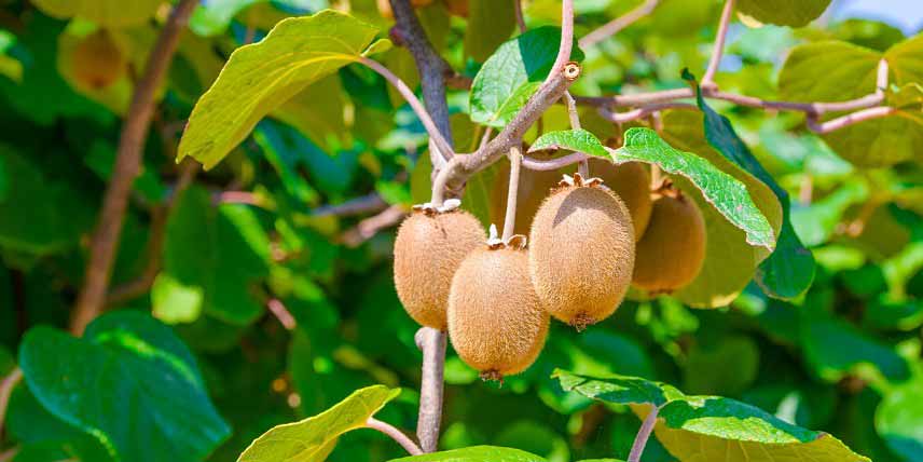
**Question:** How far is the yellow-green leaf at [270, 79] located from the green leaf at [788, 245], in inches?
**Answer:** 10.9 inches.

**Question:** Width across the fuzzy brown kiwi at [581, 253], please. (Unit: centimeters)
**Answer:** 4.4 centimeters.

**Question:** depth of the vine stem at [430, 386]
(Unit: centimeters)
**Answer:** 67.0 centimeters.

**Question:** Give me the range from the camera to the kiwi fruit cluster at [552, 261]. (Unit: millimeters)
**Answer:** 631 millimeters.

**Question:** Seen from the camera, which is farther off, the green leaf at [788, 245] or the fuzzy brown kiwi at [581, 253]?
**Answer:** The green leaf.

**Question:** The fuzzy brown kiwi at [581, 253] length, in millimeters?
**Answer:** 64 millimeters.

